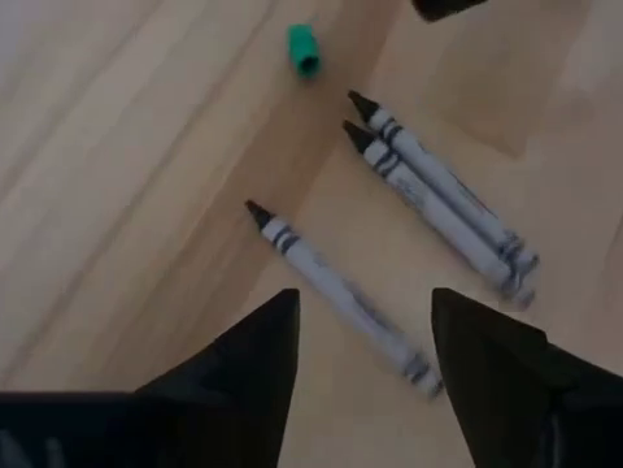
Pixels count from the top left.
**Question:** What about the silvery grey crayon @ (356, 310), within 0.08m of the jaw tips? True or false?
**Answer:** true

